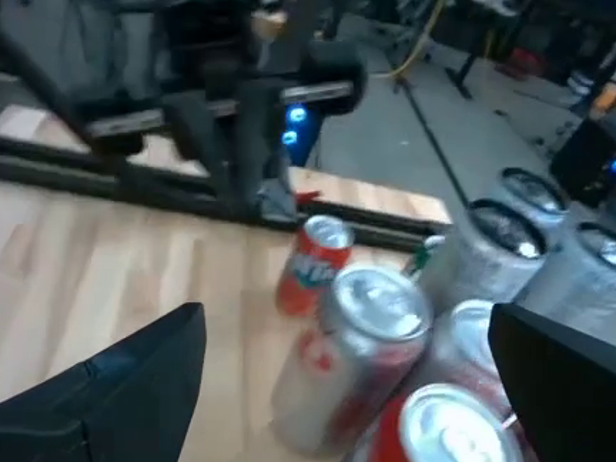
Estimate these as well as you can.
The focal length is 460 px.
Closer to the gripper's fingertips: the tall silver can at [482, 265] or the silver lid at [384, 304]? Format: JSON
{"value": "silver lid"}
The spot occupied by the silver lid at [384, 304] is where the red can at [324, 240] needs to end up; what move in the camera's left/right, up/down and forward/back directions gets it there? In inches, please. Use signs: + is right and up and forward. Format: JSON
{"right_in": 1.1, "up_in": -1.5, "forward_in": -9.9}
